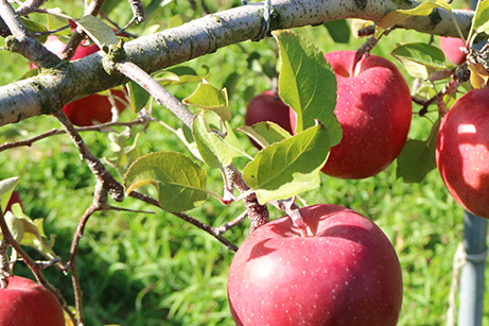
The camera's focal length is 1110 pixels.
Question: I'd like to know the distance between the surface at (315, 281) and the surface at (314, 222). (in millimeters)
Answer: It's about 46mm.

Question: I'd like to know the distance between the green leaf at (308, 84) and the thin branch at (187, 220). (in millimeters)
Answer: It's about 182mm.

Question: I'd like to know the distance between the surface at (297, 166) and the ripe red apple at (317, 293). (in millimeters)
Answer: It's about 67mm.

Question: Give me the range from the camera to the thin branch at (187, 220). (in millimeters)
Answer: Its depth is about 733mm.

Question: Is the surface at (368, 67) more in the foreground than the ripe red apple at (317, 293)? (yes/no)
Answer: no

Question: How far is the green leaf at (308, 84) from me, looking through this camera (millimeters)?
Answer: That's 585mm.

